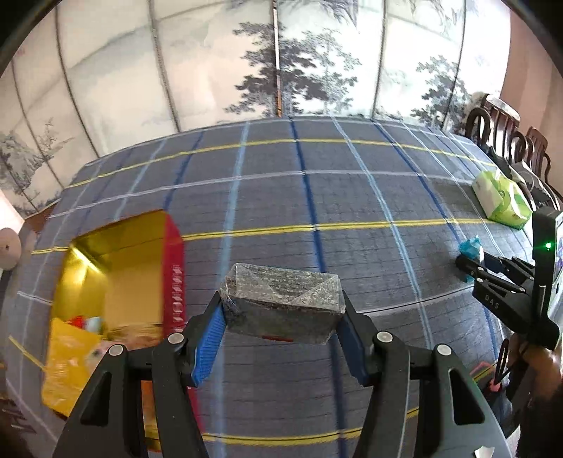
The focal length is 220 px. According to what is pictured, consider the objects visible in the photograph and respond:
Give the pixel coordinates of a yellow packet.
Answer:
(67,366)

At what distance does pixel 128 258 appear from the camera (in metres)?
0.231

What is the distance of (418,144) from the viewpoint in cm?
39.4

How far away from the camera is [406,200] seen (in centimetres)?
27.8

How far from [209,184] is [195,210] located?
5.6 cm

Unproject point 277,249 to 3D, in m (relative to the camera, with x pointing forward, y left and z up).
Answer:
(0.234, 0.004, -0.011)

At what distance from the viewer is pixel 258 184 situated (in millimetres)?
304

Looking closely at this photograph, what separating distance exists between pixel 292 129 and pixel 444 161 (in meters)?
0.348

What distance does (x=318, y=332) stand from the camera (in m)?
0.103

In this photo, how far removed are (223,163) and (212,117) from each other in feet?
2.240

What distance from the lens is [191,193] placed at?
0.300m

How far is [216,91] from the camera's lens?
29.03 inches

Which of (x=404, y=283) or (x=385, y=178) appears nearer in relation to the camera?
(x=404, y=283)

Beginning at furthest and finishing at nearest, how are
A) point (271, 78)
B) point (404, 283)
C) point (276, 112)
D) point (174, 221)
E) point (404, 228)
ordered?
point (276, 112)
point (271, 78)
point (174, 221)
point (404, 228)
point (404, 283)

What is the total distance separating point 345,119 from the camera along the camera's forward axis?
17.98 inches

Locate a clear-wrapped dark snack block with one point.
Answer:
[282, 303]

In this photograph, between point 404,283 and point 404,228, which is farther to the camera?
point 404,228

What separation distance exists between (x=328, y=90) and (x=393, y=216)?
2.697 feet

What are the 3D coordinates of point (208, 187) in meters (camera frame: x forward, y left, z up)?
(0.306, 0.109, 0.078)
